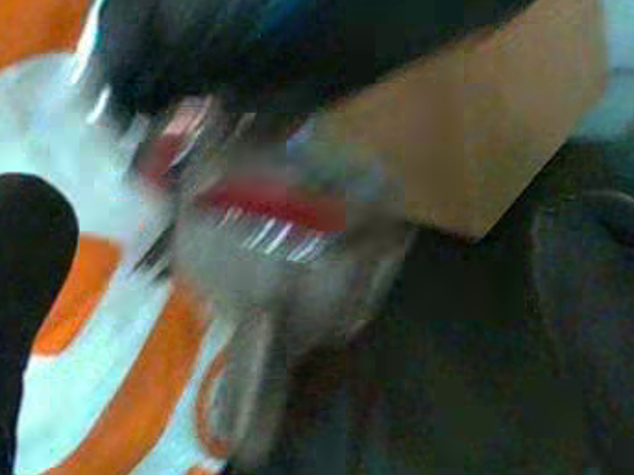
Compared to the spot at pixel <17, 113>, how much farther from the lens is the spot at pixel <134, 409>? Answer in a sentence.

From the camera, the spot at pixel <134, 409> is more distant than the spot at pixel <17, 113> by 6.2 cm.

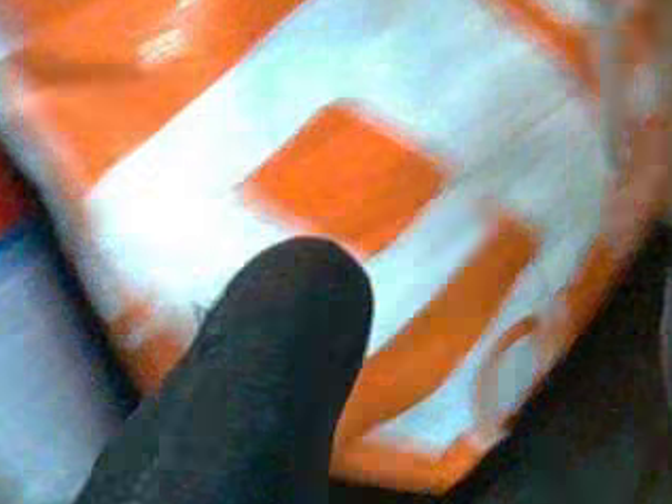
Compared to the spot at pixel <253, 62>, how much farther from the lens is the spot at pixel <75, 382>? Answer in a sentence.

From the camera, the spot at pixel <75, 382> is more distant than the spot at pixel <253, 62> by 11.5 cm.

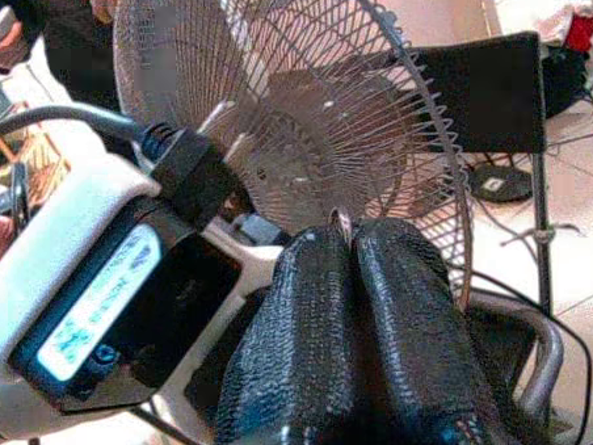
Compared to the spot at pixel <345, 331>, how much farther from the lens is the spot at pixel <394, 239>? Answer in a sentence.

From the camera, the spot at pixel <394, 239> is more distant than the spot at pixel <345, 331> by 2.4 cm.

